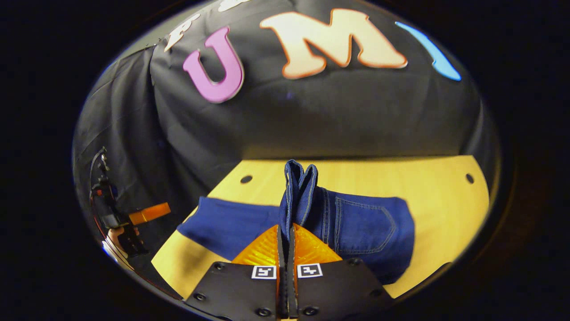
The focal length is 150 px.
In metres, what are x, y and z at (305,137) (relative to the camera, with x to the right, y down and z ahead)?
(0.063, -0.096, 0.445)

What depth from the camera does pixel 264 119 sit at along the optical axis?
0.442m

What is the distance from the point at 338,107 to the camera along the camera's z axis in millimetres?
351

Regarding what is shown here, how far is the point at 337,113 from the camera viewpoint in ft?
1.185

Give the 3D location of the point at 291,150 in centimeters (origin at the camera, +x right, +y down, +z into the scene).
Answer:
(1.9, -5.2, 49.7)

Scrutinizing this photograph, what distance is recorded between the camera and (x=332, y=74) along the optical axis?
0.291m

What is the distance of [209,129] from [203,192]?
22.98 inches

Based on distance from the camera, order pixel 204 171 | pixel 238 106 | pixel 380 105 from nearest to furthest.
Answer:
1. pixel 380 105
2. pixel 238 106
3. pixel 204 171

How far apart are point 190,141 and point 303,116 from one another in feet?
1.888

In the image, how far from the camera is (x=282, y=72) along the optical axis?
1.055ft

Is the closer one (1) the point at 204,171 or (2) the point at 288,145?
(2) the point at 288,145

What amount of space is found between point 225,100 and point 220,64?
16.2 centimetres

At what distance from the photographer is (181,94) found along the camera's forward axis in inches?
16.86

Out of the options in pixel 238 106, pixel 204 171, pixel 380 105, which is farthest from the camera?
pixel 204 171

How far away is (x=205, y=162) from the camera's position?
677 mm

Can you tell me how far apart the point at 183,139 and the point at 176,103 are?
224 mm

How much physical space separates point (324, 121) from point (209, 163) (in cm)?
61.3

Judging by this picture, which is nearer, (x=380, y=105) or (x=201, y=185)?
(x=380, y=105)

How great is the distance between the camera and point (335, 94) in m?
0.329

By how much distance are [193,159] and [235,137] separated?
36.8cm

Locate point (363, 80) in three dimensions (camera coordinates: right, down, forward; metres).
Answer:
(0.206, -0.253, 0.273)

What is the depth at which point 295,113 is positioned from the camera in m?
0.401

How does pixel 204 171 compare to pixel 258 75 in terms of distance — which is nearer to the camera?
pixel 258 75
